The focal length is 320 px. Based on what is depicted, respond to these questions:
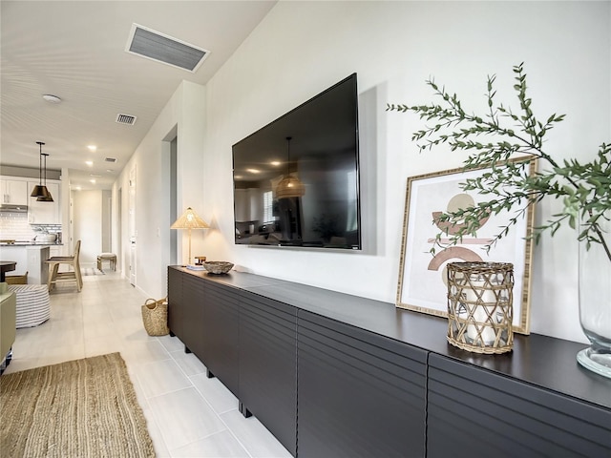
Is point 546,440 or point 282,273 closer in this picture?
point 546,440

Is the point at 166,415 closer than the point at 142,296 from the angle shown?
Yes

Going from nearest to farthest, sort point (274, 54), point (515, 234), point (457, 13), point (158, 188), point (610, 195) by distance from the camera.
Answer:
point (610, 195)
point (515, 234)
point (457, 13)
point (274, 54)
point (158, 188)

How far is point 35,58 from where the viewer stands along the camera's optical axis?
310cm

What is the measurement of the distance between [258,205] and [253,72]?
1.24 metres

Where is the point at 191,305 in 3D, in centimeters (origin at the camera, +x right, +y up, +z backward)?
(-94, -63, -260)

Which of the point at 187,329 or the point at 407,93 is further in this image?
the point at 187,329

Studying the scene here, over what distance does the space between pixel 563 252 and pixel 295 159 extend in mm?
1355

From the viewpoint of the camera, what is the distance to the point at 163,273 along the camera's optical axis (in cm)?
439

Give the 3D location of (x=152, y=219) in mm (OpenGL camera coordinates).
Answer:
(-2414, 143, -4988)

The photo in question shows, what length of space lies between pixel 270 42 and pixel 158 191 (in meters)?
3.06

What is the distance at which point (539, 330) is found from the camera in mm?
998

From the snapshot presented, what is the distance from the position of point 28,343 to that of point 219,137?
274 cm

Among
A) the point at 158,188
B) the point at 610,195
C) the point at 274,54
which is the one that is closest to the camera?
the point at 610,195

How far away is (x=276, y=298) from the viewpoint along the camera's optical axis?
1555mm

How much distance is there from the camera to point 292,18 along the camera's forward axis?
7.34ft

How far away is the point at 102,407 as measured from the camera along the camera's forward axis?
6.35 feet

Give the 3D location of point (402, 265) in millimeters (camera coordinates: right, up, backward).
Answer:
(415, -157, -1356)

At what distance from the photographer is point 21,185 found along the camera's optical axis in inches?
294

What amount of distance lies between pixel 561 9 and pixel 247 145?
76.2 inches

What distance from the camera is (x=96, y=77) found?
11.5ft

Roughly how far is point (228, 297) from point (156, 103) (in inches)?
135

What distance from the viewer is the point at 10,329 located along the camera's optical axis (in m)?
2.50
